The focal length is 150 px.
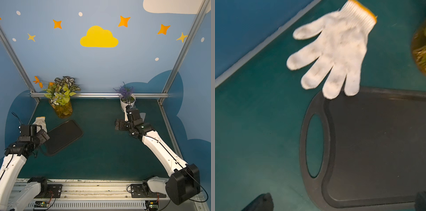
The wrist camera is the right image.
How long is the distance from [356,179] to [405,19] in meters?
0.339

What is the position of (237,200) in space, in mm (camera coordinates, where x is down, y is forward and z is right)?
(127, 234, -116)

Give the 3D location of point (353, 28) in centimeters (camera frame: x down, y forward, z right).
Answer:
(-14.2, 28.9, 6.7)

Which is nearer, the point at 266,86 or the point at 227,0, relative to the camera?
the point at 227,0

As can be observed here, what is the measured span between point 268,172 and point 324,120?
11.2 centimetres

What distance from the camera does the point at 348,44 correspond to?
11.04 inches

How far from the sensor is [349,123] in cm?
26.0

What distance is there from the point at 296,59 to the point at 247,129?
5.23 inches

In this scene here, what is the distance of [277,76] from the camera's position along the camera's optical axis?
0.901 feet

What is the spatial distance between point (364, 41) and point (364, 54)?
0.024 meters

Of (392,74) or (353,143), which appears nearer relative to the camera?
(353,143)

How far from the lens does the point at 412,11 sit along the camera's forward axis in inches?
12.67

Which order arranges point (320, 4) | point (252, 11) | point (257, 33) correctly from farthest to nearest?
point (320, 4)
point (257, 33)
point (252, 11)

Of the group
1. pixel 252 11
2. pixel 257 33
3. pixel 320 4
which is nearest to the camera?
pixel 252 11

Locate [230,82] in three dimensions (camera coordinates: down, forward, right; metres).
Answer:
(-0.035, 0.271, -0.143)

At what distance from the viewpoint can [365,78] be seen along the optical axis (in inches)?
11.01

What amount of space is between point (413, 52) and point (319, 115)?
0.236 m

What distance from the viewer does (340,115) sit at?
26.2 cm

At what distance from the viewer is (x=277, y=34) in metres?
0.292

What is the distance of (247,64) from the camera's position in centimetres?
27.8

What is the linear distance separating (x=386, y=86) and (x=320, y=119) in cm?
14.4

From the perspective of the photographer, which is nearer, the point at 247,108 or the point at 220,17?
the point at 220,17

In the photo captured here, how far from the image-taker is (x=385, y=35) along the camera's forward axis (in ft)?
0.999
